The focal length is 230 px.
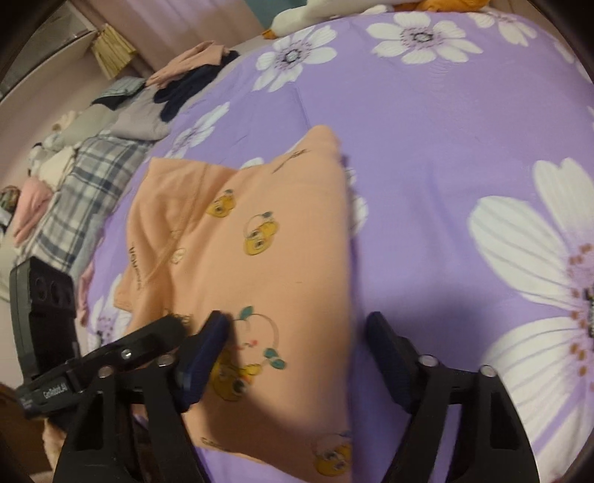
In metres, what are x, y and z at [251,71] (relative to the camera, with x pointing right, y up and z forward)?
(-0.118, 0.484, 0.453)

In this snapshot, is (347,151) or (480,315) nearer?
(480,315)

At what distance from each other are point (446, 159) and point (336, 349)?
0.154 meters

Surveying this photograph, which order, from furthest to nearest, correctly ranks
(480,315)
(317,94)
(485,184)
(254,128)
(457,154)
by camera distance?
(254,128)
(317,94)
(457,154)
(485,184)
(480,315)

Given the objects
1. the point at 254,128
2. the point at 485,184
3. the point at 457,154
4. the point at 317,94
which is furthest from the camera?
the point at 254,128

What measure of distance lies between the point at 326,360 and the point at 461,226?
10.8 cm

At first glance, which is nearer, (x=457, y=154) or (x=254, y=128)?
(x=457, y=154)

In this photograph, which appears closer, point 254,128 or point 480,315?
point 480,315

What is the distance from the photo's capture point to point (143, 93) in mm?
799

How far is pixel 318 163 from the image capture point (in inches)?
5.41

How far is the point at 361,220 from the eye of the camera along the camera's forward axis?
0.482ft

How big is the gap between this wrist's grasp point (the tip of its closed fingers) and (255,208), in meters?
0.071

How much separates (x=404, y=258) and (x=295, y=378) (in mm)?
87

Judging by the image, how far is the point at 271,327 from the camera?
0.321 feet

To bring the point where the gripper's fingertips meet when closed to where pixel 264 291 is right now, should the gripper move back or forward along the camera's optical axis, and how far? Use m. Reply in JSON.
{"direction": "back", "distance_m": 0.021}

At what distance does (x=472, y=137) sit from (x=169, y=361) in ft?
0.828

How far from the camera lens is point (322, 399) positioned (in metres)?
0.082

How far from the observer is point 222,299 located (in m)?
0.121

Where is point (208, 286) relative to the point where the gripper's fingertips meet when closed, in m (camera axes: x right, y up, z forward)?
(-0.055, 0.017, 0.004)

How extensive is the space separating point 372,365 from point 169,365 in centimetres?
9.5

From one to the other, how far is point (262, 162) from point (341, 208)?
152 millimetres

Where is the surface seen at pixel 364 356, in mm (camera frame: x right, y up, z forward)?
(35, -53, 108)

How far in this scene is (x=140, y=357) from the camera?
3.42 inches

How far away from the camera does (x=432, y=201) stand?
12.7 cm

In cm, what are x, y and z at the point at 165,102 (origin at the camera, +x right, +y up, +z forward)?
(-46.0, 54.0, 57.8)

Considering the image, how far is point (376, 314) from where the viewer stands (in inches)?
4.12

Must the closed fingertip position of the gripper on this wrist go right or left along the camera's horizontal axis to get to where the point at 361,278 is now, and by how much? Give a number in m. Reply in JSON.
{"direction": "right", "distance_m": 0.036}
